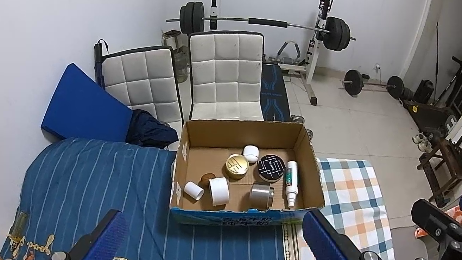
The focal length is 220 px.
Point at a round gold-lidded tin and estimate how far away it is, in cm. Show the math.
Pixel: (237, 166)
Endpoints: (231, 178), (241, 155)
Apparent size = √((241 - 231)² + (178 - 155)²) = 25 px
Real size ≈ 6.8 cm
Depth = focal length × real size / apparent size = 220 × 6.8 / 25 = 59.8 cm
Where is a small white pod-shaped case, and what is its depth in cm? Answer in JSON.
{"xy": [250, 152], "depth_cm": 59.8}
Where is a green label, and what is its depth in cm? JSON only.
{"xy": [288, 182], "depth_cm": 52.9}
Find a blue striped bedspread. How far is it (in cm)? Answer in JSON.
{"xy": [141, 243], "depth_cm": 46.5}
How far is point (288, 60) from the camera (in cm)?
206.0
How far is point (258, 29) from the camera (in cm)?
185.1
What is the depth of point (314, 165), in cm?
47.8
